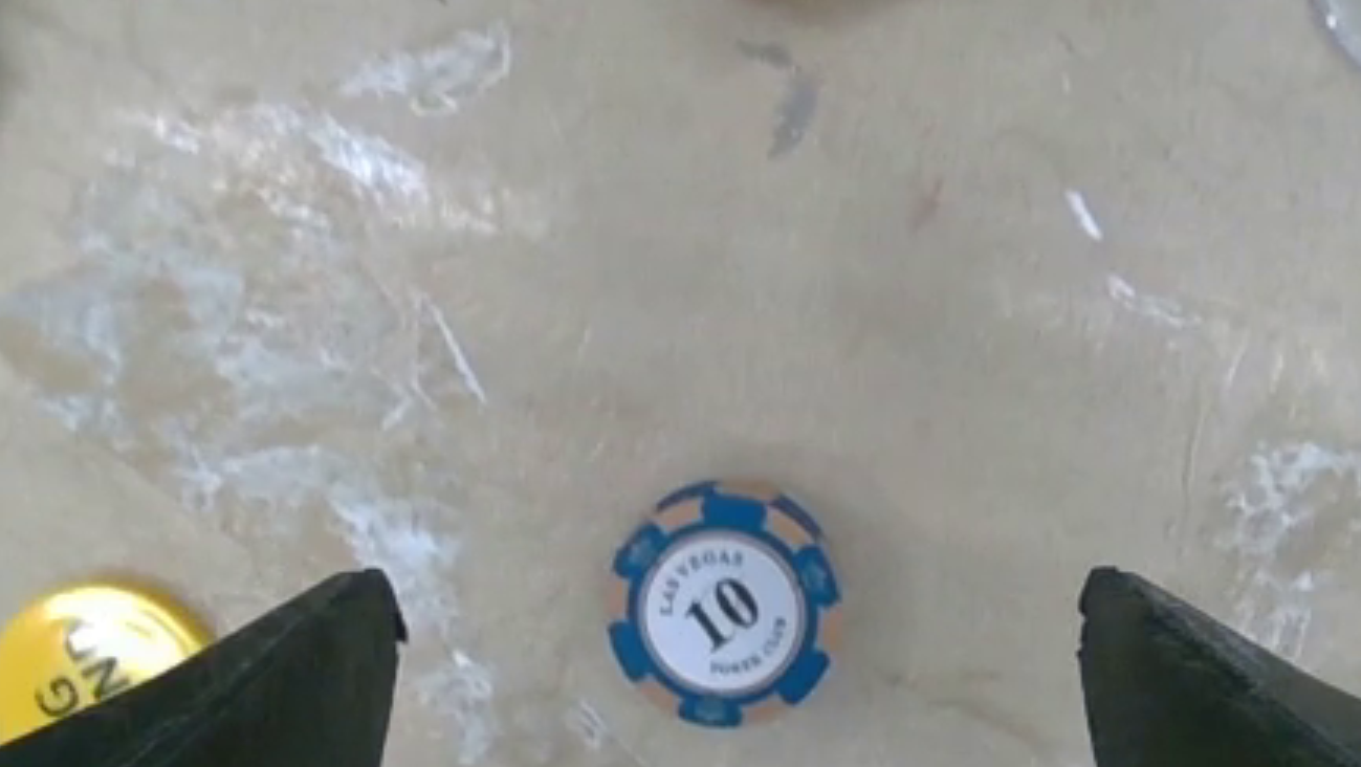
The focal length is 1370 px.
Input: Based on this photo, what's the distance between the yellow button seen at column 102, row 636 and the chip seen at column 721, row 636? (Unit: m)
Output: The distance of the yellow button seen at column 102, row 636 from the chip seen at column 721, row 636 is about 0.122 metres.
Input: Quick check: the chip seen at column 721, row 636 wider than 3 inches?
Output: no
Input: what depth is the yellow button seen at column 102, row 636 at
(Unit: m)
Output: The depth of the yellow button seen at column 102, row 636 is 0.259 metres.
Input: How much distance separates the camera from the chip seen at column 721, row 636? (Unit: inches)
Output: From where the picture was taken, the chip seen at column 721, row 636 is about 9.1 inches away.
